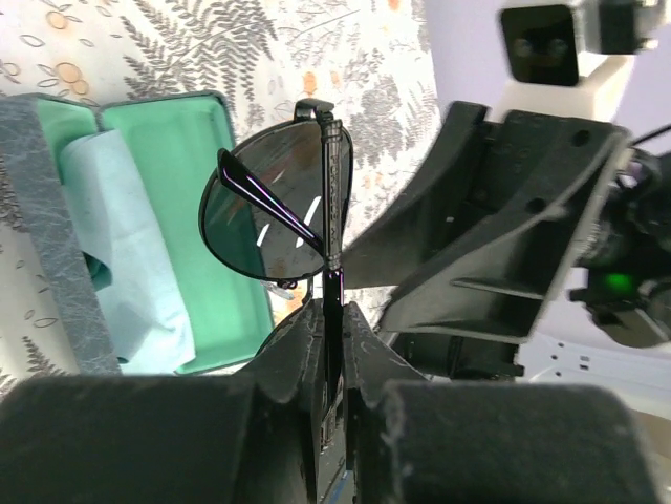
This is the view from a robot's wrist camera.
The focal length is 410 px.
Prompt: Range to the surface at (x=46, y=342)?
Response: 20.0 centimeters

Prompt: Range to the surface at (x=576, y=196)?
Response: 16.3 centimeters

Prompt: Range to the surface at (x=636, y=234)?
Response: 21.2 centimeters

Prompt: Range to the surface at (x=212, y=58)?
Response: 27.9 centimeters

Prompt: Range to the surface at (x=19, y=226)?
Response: 18.9 centimeters

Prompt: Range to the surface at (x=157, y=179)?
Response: 22.9 centimeters

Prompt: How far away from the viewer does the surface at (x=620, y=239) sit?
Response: 21.3 centimeters

